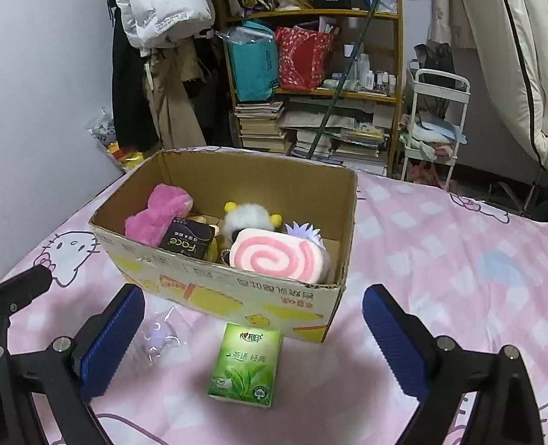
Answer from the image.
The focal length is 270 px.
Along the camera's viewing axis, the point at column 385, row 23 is 33 inches out.
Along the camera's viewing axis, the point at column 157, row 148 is 44 inches out.
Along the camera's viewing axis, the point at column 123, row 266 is 10 inches out.
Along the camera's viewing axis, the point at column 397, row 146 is 39 inches out.
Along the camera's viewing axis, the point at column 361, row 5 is 28 inches out.
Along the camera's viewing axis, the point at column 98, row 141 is 42 inches out.
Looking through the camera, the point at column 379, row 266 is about 12 inches away.
